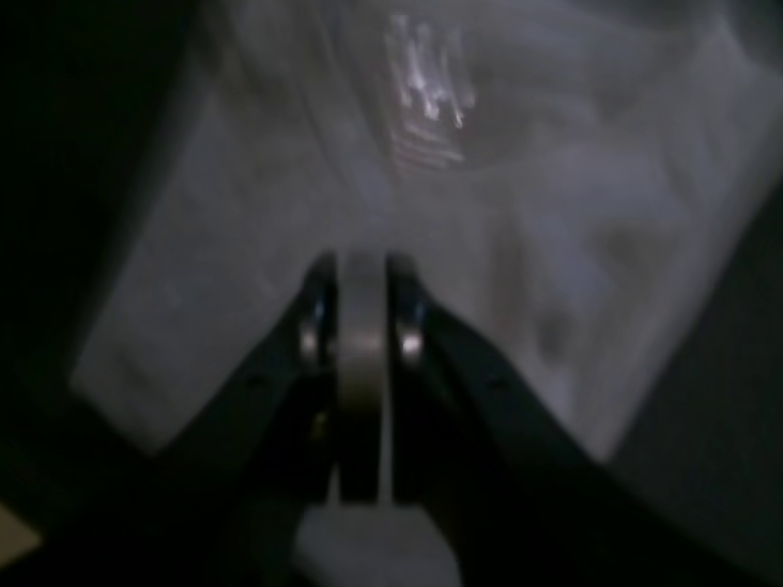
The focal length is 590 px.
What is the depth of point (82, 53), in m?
0.273
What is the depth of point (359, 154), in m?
0.225
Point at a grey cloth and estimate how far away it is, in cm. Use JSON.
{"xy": [458, 194], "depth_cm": 21.3}
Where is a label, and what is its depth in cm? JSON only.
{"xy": [425, 92], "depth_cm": 21.9}
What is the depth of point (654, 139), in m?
0.205
